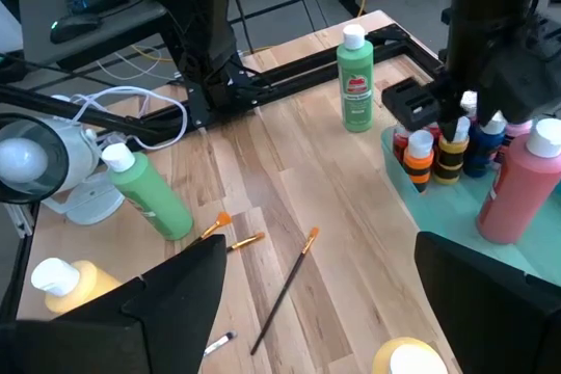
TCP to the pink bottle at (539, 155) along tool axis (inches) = 7
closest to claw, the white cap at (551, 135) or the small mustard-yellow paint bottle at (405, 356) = small mustard-yellow paint bottle
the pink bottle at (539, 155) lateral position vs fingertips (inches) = right 8
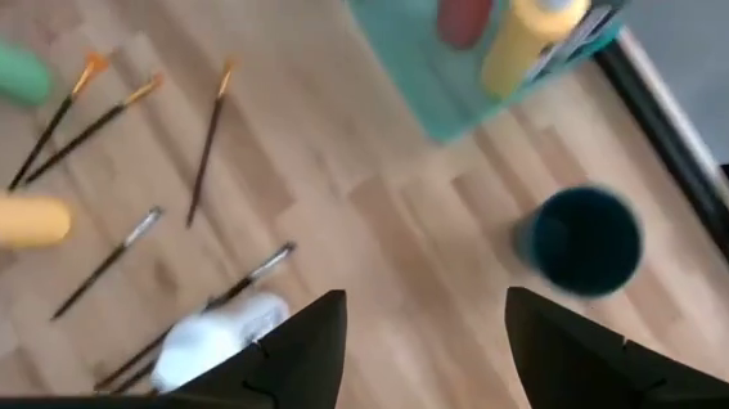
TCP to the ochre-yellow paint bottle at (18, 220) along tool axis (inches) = 9
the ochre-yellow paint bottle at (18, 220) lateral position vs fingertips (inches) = left 13
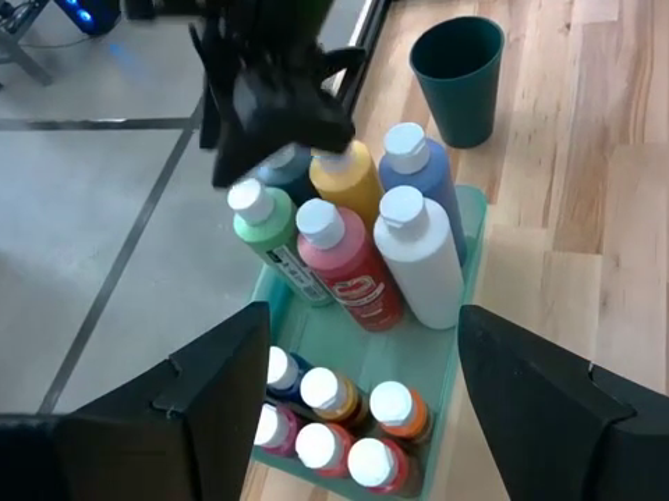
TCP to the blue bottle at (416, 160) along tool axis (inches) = 8
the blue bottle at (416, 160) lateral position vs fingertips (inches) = right 2
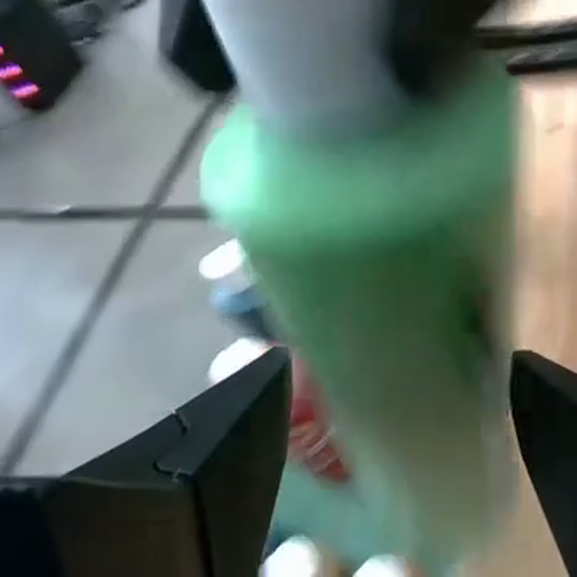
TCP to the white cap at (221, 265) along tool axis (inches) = 9
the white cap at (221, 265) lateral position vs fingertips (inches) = left 4
